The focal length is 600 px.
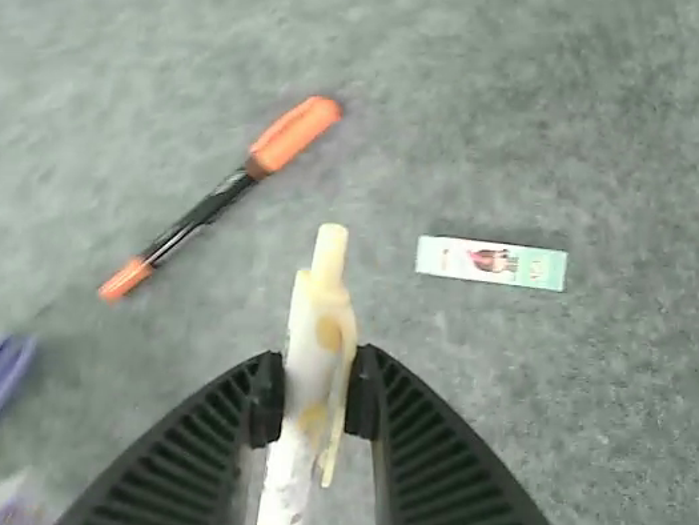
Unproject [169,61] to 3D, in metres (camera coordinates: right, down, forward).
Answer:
(-0.085, -0.095, 0.288)

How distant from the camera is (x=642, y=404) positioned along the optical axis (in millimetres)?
251

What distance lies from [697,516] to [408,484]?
217 mm

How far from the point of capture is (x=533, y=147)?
0.26 m

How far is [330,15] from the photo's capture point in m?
0.27

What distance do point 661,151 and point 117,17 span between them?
254mm

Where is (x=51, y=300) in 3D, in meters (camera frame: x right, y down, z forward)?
(-0.147, 0.019, 0.299)

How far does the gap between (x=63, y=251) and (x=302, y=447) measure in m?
0.21

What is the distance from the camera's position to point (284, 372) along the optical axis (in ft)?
0.42

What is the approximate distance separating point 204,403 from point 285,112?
0.19 metres

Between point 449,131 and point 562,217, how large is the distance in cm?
6.2

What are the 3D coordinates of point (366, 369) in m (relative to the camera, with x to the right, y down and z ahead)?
(0.004, 0.022, 0.123)

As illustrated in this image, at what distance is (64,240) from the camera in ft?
0.98

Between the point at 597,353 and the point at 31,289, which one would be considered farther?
the point at 31,289

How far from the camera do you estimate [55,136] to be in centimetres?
29.8

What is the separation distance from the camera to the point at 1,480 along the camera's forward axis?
30.2 cm

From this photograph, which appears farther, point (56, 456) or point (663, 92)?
point (56, 456)

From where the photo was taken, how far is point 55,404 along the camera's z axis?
29.8 cm

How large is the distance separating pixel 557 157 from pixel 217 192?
0.15 m

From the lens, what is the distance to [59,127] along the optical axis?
0.977 feet

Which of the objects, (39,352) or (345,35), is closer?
(345,35)
